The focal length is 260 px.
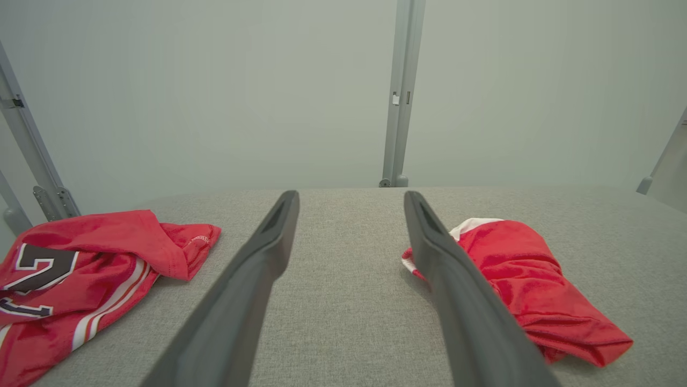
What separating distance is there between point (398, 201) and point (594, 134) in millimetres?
831

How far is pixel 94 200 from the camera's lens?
2.576 ft

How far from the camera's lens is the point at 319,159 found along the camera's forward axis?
2.573 feet

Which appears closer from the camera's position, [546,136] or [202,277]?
[202,277]

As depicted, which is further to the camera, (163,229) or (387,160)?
(387,160)

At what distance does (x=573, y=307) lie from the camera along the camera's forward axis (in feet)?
0.715

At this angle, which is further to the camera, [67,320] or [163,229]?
[163,229]

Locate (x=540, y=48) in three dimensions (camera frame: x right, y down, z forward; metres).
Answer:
(0.540, -0.373, 0.692)

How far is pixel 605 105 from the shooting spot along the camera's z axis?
774 millimetres

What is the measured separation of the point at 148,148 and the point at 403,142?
0.733m

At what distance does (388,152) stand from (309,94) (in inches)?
11.12

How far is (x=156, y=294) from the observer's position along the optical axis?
0.274 metres

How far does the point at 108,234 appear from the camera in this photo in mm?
277

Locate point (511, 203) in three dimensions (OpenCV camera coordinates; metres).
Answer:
(0.297, 0.032, 0.454)

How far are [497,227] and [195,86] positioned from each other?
28.93 inches

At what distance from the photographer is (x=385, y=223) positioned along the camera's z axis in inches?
15.17

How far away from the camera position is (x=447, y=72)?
2.325ft

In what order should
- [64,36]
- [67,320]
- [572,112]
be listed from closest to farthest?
[67,320]
[64,36]
[572,112]

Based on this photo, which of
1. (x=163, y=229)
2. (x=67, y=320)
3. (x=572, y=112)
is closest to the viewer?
(x=67, y=320)

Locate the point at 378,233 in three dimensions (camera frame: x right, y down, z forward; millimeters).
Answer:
(50, 67, 363)

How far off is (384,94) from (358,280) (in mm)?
559

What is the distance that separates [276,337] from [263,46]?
2.105 feet

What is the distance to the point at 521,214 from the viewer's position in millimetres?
416
